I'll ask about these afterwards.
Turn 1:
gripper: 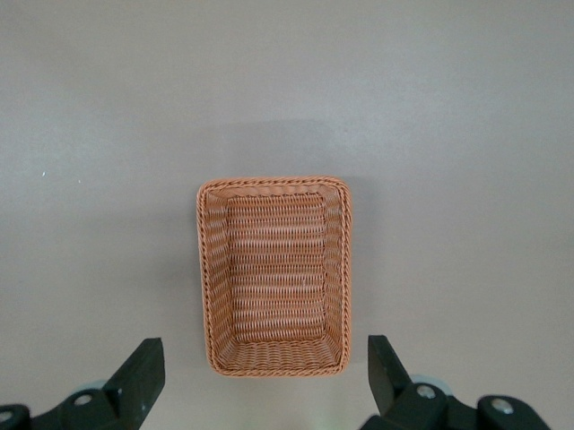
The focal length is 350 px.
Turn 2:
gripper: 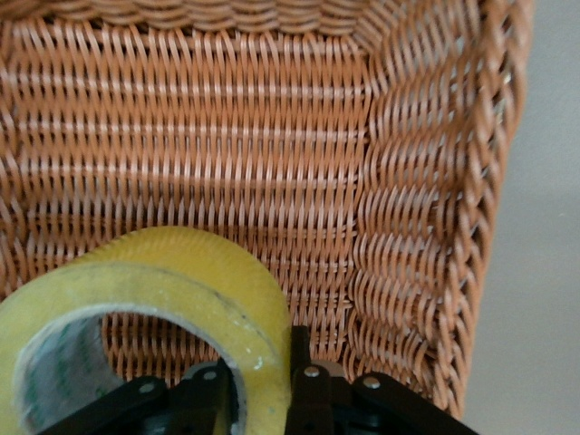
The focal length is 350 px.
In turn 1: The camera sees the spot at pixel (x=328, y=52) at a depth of 22.4 in.
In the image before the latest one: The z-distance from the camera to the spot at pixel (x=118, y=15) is 22.5 in.
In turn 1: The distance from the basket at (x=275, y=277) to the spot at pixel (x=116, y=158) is 13.9 in.
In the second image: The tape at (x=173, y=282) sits 4.1 in from the camera.
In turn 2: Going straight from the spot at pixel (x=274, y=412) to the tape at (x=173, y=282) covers 2.2 in.
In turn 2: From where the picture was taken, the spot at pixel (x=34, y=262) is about 7.1 in away.
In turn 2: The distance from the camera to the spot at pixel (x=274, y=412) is 4.6 in.
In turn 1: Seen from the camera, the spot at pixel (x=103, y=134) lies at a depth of 23.7 in.
